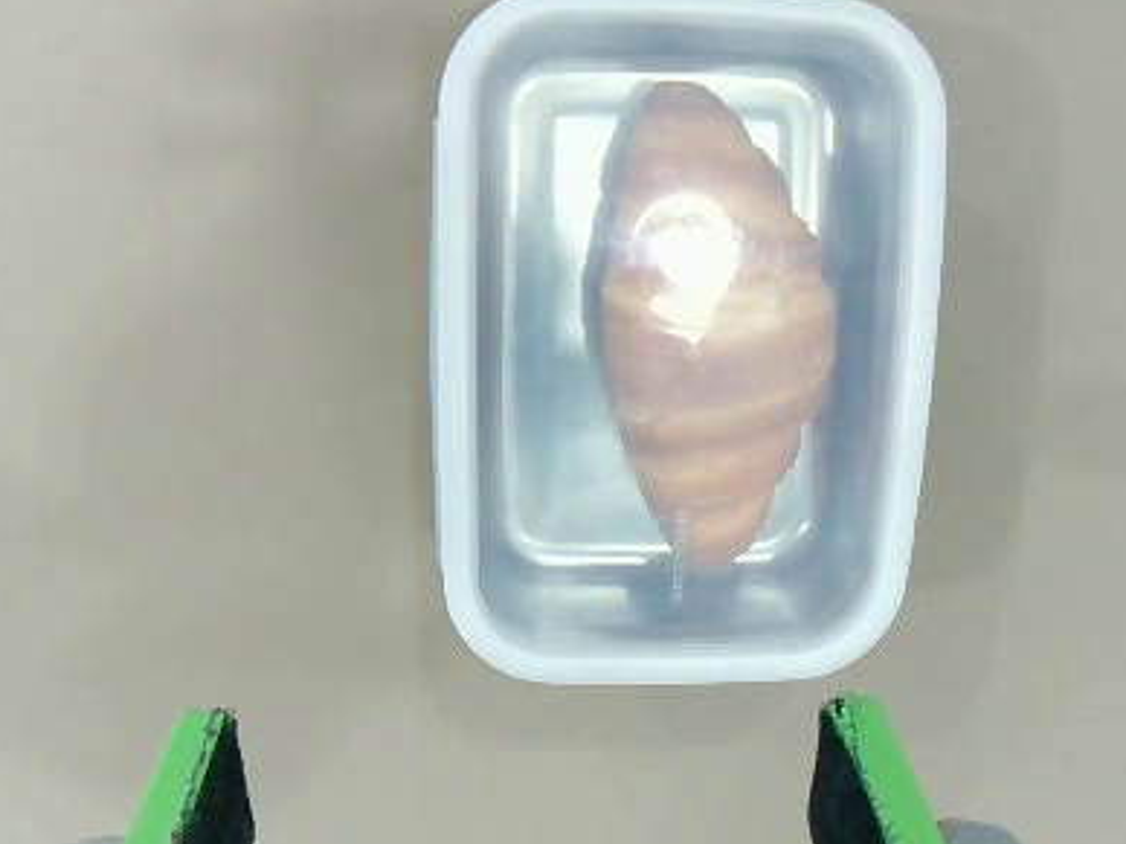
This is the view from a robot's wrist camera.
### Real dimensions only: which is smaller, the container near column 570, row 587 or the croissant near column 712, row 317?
the croissant

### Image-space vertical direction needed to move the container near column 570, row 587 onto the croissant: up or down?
up

